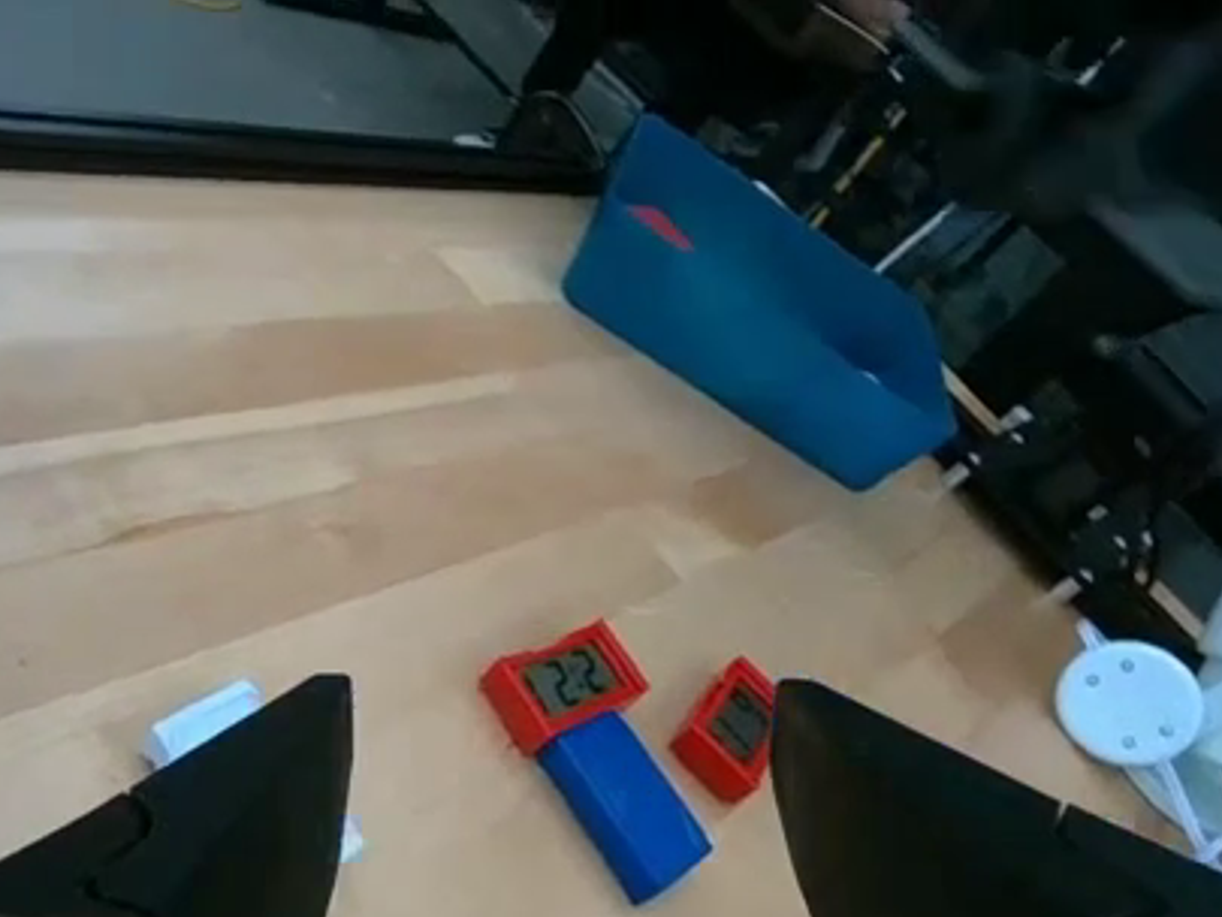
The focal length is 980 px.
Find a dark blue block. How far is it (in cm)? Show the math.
Position in the image: (595, 761)
Edges: (574, 727), (675, 878)
Apparent size = √((675 − 574)² + (878 − 727)²) = 182 px
True size ≈ 6.2 cm
Distance = focal length × true size / apparent size = 980 × 6.2 / 182 = 33.4 cm
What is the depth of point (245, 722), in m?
0.091
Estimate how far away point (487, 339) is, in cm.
52.4
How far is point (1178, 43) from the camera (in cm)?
38.3
